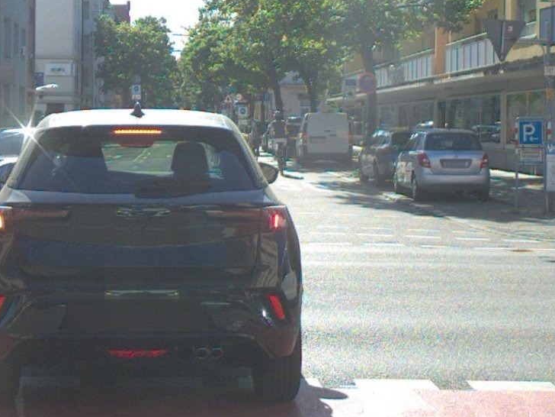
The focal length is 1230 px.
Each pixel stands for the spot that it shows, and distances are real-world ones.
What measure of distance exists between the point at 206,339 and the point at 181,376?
0.66 meters

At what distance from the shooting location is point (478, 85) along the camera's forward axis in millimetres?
45149

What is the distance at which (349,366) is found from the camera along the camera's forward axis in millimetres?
7772

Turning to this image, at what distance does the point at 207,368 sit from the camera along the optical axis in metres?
7.25

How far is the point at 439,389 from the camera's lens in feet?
23.7

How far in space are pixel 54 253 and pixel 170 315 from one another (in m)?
0.66

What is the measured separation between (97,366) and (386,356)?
1.88 meters

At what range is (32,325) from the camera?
609 centimetres

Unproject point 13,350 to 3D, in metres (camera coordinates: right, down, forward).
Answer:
(-1.33, 0.68, 6.17)

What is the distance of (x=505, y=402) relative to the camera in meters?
7.02

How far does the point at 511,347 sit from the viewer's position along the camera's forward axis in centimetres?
849

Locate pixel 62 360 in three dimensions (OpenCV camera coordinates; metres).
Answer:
(-1.10, 0.74, 6.29)

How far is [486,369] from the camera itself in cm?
778

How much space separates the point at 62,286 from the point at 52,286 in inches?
2.6

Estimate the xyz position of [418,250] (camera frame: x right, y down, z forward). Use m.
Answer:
(1.67, 0.48, 14.92)

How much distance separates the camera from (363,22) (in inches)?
1492
